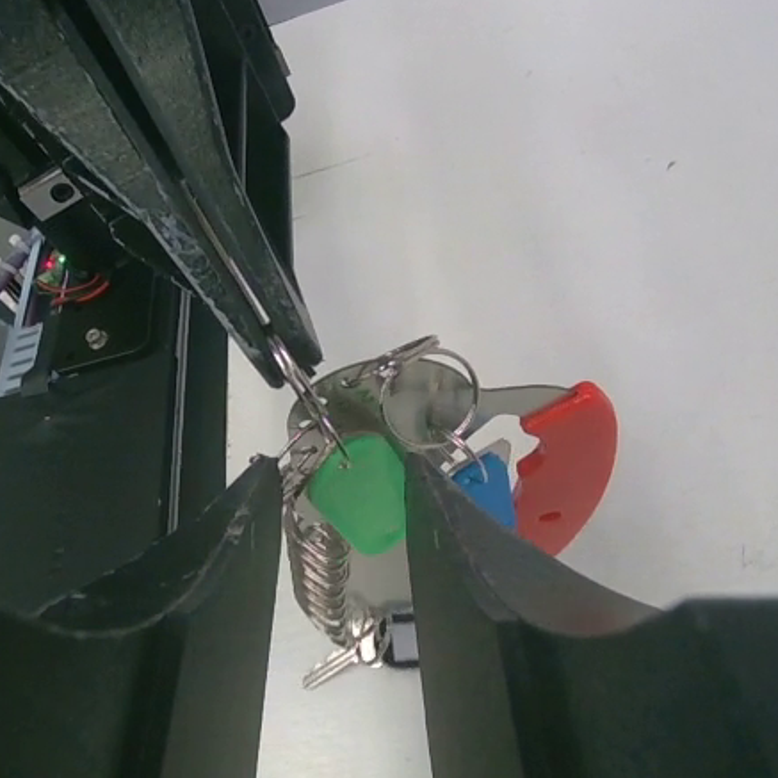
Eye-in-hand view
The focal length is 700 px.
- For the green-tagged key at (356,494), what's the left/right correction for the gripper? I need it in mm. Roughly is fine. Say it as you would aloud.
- right three millimetres
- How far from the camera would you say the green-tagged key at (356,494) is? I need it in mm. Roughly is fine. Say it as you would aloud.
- one hundred fifty-three millimetres
